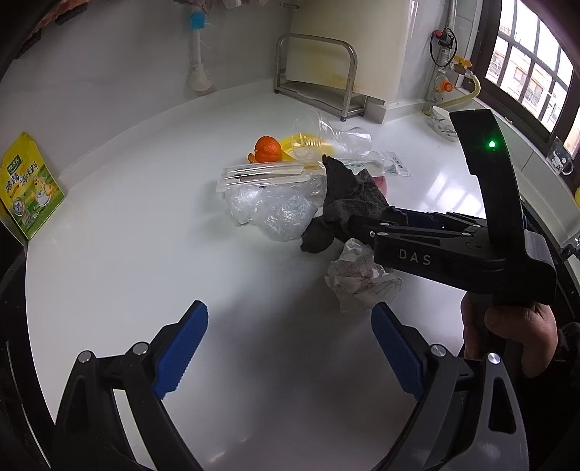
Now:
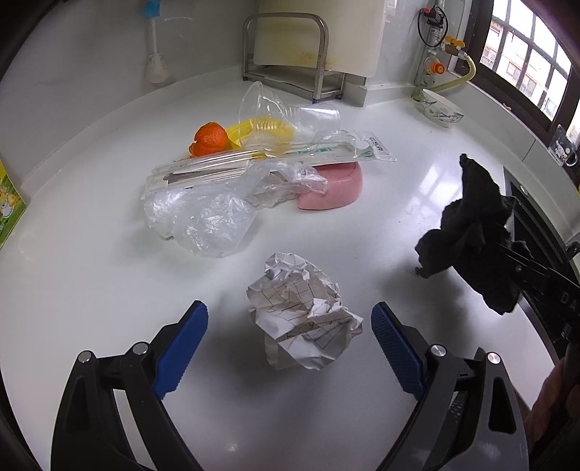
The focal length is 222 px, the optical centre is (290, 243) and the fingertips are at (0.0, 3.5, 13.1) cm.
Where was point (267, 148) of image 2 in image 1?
[319, 161]
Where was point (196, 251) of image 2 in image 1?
[273, 236]
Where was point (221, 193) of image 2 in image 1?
[295, 194]
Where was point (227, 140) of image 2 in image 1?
[281, 150]
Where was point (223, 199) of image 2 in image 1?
[297, 198]
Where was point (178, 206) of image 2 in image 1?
[258, 201]
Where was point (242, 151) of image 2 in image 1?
[297, 162]
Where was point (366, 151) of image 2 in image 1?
[390, 168]
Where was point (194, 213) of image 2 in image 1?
[275, 206]
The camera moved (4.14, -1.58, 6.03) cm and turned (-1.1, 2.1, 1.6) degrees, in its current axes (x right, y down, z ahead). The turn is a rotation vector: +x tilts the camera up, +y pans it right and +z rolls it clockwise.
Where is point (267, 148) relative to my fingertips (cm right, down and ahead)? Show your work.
Match in image 1: (319, 161)
Lens distortion: too large to triangulate
Depth ≈ 20.7 cm
Right of the camera ≈ -2.2 cm
Down from the camera ≈ -9.5 cm
From the fingertips = (right, down, depth) − fingertips = (-2.2, -9.5, 20.7) − (0.0, 3.5, 13.1) = (-2.2, -13.0, 7.6) cm
Would closing now pinch that exact spot? no
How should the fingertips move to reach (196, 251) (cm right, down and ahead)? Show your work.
Match in image 1: (273, 236)
Lens distortion: too large to triangulate
Depth ≈ 14.2 cm
Right of the camera ≈ -6.4 cm
Down from the camera ≈ 0.6 cm
From the fingertips = (right, down, depth) − fingertips = (-6.4, 0.6, 14.2) − (0.0, 3.5, 13.1) = (-6.4, -2.9, 1.1) cm
Would closing now pinch that exact spot? no
